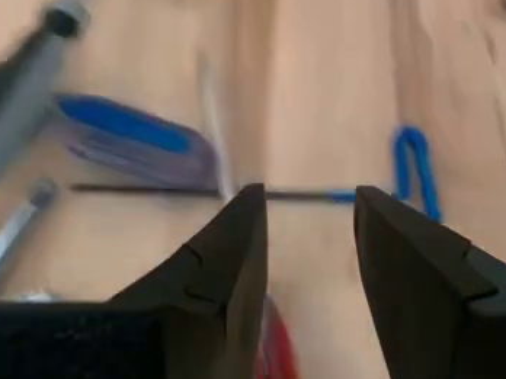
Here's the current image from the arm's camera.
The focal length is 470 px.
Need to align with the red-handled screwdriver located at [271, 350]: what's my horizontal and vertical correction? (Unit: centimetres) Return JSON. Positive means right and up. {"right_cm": -1.0, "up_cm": -9.3}
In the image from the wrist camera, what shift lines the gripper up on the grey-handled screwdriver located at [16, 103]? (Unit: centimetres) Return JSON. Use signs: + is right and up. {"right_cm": -10.7, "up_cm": 0.2}
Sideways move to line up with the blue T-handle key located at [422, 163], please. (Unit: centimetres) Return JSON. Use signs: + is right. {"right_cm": 6.6}
